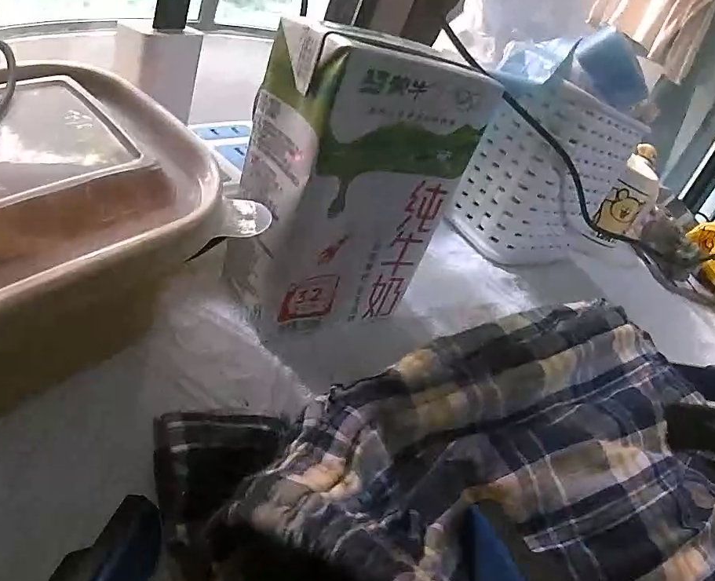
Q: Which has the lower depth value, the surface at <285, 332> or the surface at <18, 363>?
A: surface at <18, 363>
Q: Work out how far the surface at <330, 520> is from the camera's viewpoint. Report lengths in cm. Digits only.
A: 9.1
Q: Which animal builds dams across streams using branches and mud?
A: Beavers build dams across streams using branches and mud.
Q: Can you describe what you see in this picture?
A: A carton with green and white packaging and red Chinese writing stands on a light surface, with crumpled plaid cloth in front of it, a lidded container on the left and a white basket behind.
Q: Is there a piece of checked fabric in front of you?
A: Yes, there is.
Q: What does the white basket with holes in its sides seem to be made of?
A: It seems to be made of plastic.
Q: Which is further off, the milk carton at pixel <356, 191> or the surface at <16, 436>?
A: milk carton at pixel <356, 191>
